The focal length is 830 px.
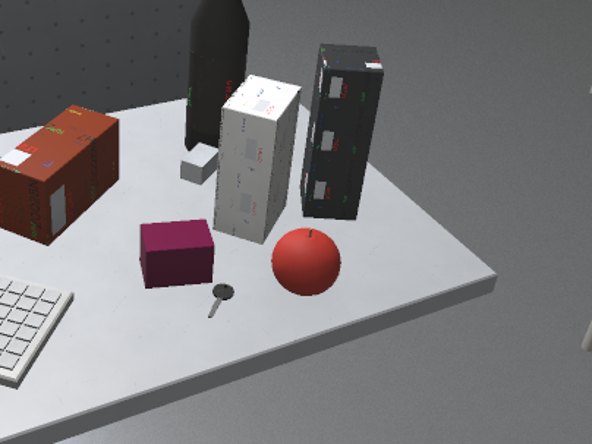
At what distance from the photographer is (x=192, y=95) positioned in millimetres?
1074

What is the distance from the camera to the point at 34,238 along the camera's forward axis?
93.4 centimetres

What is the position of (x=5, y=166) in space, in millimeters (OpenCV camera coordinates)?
(-324, -61, 892)

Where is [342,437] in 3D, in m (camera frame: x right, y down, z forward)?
(0.099, 0.485, 1.961)

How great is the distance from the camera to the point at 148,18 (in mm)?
1394

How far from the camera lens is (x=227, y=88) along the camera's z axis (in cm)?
105.8

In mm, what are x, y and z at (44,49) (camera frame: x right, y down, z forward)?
(-416, -286, 1320)

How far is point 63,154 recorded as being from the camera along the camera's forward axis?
92.4cm

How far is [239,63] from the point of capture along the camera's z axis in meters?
1.048

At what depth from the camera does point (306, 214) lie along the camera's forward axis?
103.6 centimetres

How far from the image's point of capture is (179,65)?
148.5cm

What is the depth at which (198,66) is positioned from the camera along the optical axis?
1.042 m
